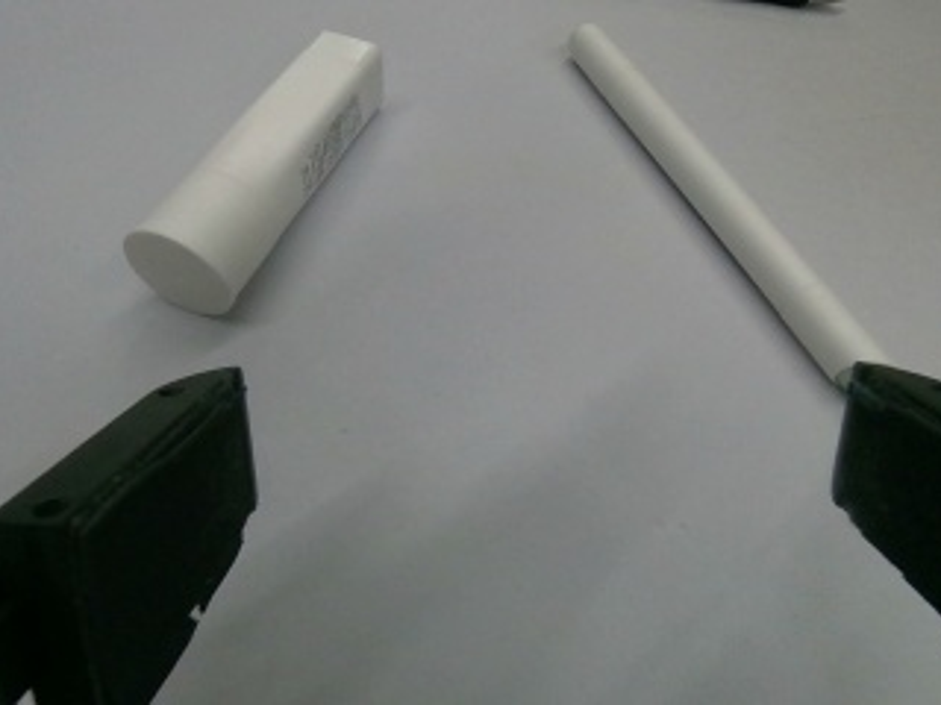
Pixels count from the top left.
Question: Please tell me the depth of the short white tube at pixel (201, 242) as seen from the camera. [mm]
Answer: approximately 132 millimeters

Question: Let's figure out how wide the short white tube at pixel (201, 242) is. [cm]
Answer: approximately 2.3 centimeters

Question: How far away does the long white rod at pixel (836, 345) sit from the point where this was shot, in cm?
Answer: approximately 14.8 centimeters

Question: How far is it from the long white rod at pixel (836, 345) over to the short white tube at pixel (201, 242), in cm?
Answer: approximately 14.3 centimeters

